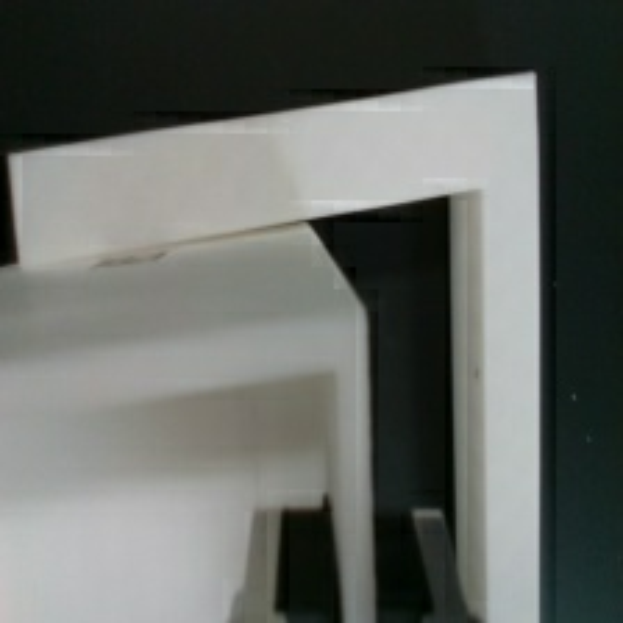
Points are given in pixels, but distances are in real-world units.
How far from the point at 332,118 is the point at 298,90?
31 millimetres

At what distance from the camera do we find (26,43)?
0.159 metres

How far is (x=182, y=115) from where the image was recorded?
6.53 inches

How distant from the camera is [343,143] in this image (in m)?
0.143

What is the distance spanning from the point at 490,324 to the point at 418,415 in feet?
0.141

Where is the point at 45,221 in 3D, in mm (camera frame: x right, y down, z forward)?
(-84, -15, 138)

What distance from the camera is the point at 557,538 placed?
19.4 cm

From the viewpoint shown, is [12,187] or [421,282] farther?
[421,282]

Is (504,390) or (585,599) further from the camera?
(585,599)

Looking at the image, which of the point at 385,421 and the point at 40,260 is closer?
the point at 40,260

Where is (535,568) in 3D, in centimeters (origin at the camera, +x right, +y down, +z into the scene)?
(8.0, 5.4, 16.1)

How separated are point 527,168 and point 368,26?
6.4 cm

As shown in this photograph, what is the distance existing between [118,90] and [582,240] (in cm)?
18.7

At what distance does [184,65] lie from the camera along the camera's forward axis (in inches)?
6.47

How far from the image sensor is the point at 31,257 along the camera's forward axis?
13.8 centimetres

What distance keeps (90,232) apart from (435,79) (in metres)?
0.128

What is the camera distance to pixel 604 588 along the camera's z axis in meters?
0.198

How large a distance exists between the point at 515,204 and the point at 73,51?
160 millimetres

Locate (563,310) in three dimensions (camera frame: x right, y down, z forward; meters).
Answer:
(0.104, 0.001, 0.185)

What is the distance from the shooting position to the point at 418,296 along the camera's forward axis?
180mm

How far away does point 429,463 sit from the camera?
0.187 m
